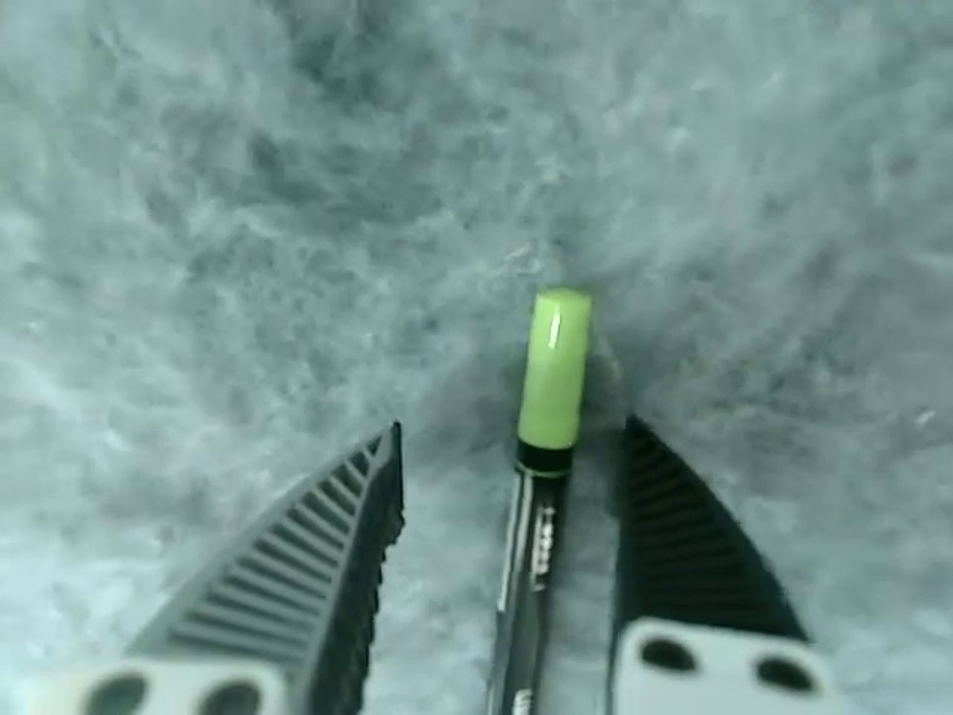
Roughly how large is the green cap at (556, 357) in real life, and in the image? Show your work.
Actual span ≈ 2.9 cm
Opposite edges: (546, 448), (565, 288)
Span in the image = √((565 - 546)² + (448 - 288)²) = 161 px
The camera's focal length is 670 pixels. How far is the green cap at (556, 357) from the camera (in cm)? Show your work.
Distance = focal length · actual span / span in the image = 670 · 2.9 / 161 = 12.1 cm
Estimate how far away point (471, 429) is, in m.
0.12
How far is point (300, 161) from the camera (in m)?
0.12
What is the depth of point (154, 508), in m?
0.14
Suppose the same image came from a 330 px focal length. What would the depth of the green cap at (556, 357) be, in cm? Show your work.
Distance = focal length · actual span / span in the image = 330 · 2.9 / 161 = 5.9 cm
